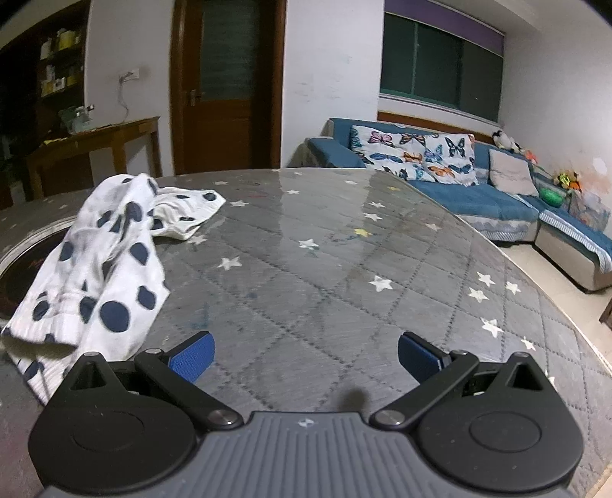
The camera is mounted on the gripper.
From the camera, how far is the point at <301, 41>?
Roughly 1601 mm from the viewpoint.

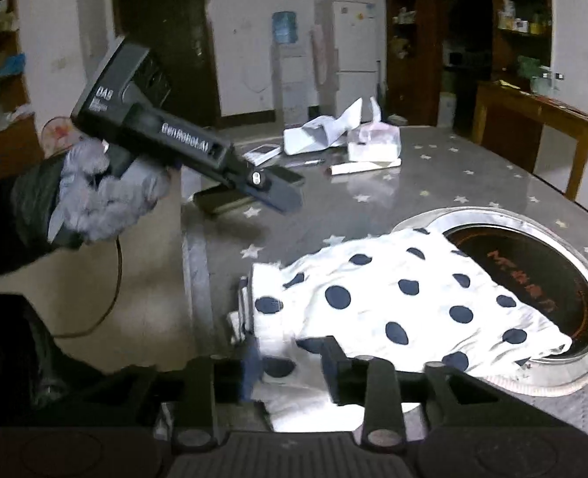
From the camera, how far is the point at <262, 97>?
Roughly 3524 mm from the viewpoint.

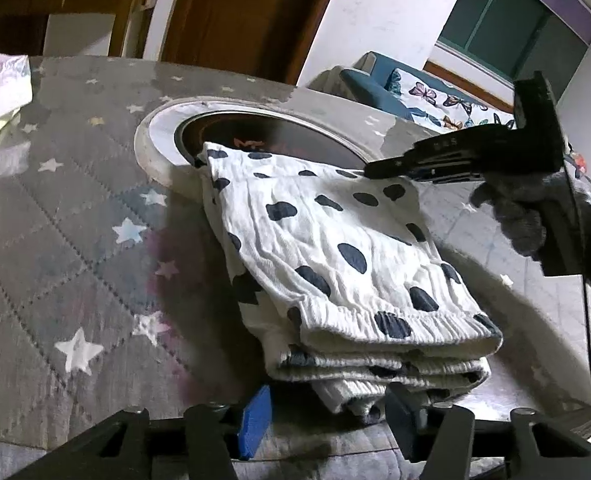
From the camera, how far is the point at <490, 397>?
Roughly 209 mm from the viewpoint.

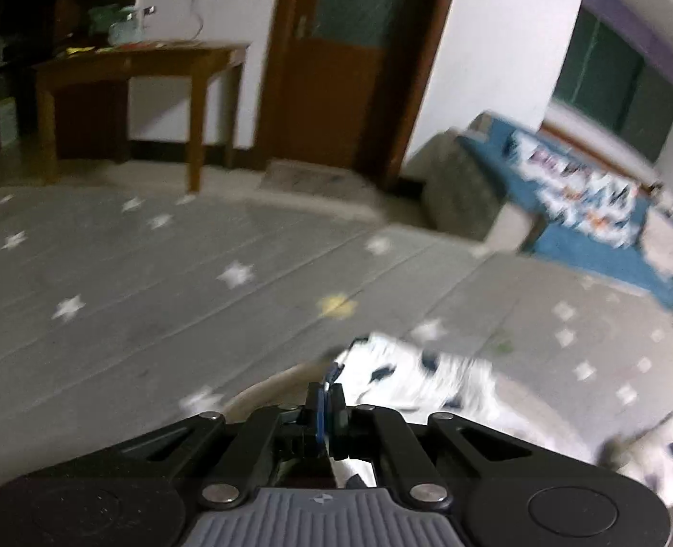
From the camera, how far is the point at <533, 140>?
Roughly 1726 mm from the viewpoint.

